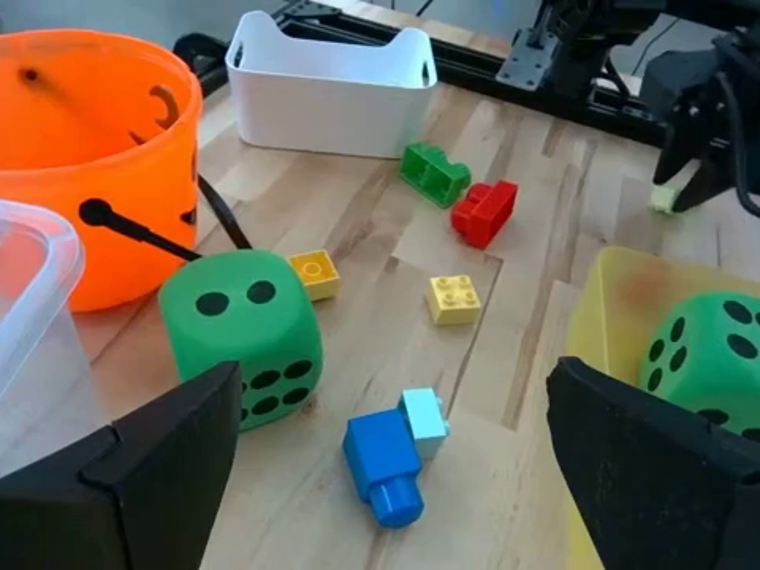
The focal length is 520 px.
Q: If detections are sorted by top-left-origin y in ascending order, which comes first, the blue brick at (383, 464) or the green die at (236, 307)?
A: the green die
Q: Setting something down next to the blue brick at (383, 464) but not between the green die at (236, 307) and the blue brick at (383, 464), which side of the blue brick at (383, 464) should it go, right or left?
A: right
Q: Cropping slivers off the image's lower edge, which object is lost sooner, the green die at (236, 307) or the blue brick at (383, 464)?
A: the blue brick
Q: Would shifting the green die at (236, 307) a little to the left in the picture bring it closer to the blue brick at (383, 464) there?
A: no
